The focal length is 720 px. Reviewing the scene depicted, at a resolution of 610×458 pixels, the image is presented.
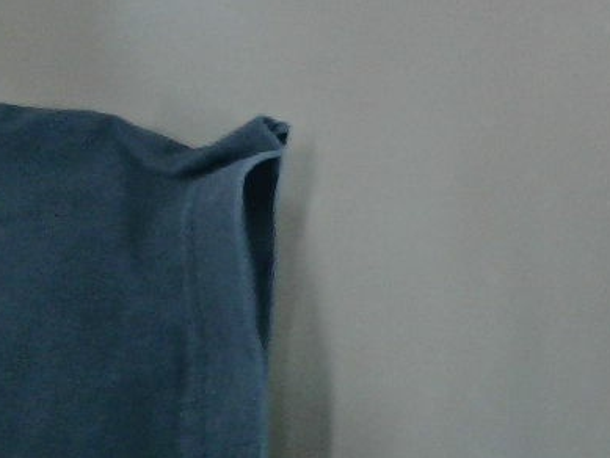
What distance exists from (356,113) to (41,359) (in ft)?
0.438

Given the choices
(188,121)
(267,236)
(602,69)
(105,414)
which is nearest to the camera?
(105,414)

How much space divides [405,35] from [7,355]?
182 mm

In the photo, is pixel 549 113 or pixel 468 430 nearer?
pixel 468 430

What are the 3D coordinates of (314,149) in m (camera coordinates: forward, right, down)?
(0.248, 0.003, -0.027)

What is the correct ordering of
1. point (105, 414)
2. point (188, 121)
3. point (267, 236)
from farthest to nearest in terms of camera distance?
point (188, 121) > point (267, 236) > point (105, 414)

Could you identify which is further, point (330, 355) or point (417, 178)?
point (417, 178)

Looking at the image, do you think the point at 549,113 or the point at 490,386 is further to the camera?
the point at 549,113

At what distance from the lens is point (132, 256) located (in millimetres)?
200

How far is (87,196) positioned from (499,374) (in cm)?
13.3

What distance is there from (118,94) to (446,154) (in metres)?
0.114

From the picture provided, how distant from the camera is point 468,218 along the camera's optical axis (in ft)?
0.809

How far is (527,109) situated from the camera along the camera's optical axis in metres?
0.275

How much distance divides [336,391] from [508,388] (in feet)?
0.180

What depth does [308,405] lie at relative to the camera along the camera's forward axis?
0.208 meters

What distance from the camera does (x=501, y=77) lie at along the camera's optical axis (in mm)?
280

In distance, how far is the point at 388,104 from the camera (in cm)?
26.3

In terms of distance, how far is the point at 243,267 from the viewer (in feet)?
0.613

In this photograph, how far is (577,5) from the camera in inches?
12.13

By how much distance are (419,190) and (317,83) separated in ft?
0.175

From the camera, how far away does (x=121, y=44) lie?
25.1 cm

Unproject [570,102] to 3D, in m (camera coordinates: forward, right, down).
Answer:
(0.280, 0.104, -0.050)

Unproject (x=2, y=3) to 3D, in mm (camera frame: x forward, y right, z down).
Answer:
(249, -100, -75)
